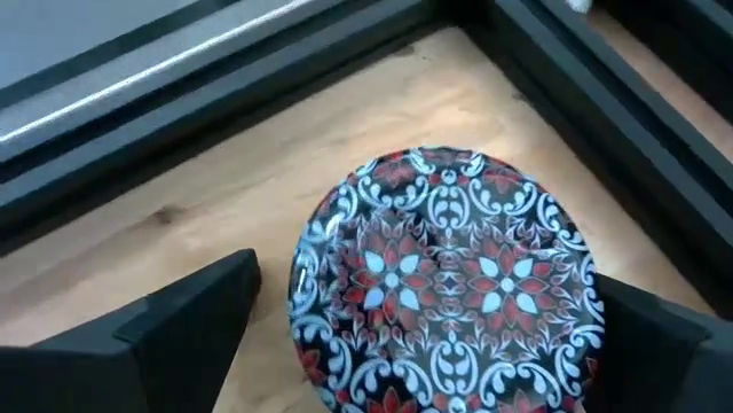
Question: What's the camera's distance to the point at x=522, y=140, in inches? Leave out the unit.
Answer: 5.0

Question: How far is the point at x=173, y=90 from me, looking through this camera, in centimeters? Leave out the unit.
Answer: 11.4

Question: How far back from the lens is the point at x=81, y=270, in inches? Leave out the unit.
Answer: 4.5

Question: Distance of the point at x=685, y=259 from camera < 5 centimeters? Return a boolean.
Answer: false

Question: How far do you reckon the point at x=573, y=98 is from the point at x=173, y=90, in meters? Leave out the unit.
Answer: 0.125

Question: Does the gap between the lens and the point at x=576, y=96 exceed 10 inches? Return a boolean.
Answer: false

